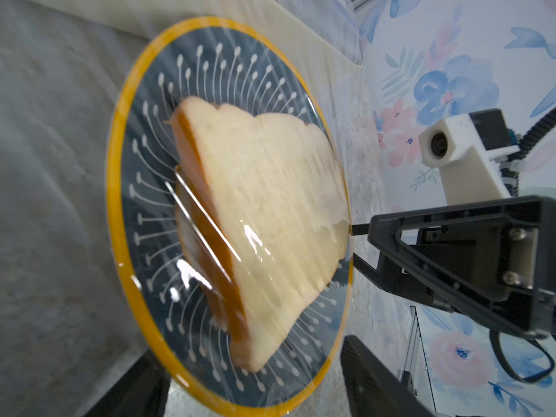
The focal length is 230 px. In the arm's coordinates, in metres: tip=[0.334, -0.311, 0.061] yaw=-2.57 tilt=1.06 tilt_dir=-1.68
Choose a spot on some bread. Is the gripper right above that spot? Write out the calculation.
Bread: pixel (261, 171)
Spot straight below the gripper: (250, 342)
Gap right in the picture: about 0.005 m
Gap up in the picture: about 0.074 m
Picture right, in the arm's axes = (cos(yaw), sin(yaw)) = (cos(-2.57), sin(-2.57)) = (-0.841, -0.541)
Picture up, in the arm's axes = (-sin(yaw), cos(yaw)) = (0.541, -0.841)
Move = gap right * picture right + gap up * picture up = 0.005 * (-0.841, -0.541) + 0.074 * (0.541, -0.841) = (0.036, -0.065) m
Target = tip + move = (0.334, -0.311) + (0.036, -0.065) = (0.370, -0.376) m
Distance to move = sqrt(0.036^2 + (-0.065)^2) = 0.074 m
Lined up (within 0.02 m)? 0.074 >= 0.02, so no
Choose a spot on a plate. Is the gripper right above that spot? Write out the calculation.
Plate: pixel (210, 58)
Spot straight below the gripper: (250, 342)
Gap right in the picture: about -0.026 m
Gap up in the picture: about 0.122 m
Picture right, in the arm's axes = (cos(yaw), sin(yaw)) = (cos(-2.57), sin(-2.57)) = (-0.841, -0.541)
Picture up, in the arm's axes = (-sin(yaw), cos(yaw)) = (0.541, -0.841)
Move = gap right * picture right + gap up * picture up = -0.026 * (-0.841, -0.541) + 0.122 * (0.541, -0.841) = (0.088, -0.089) m
Target = tip + move = (0.334, -0.311) + (0.088, -0.089) = (0.422, -0.400) m
Distance to move = sqrt(0.088^2 + (-0.089)^2) = 0.125 m
Lined up (within 0.02 m)? 0.125 >= 0.02, so no
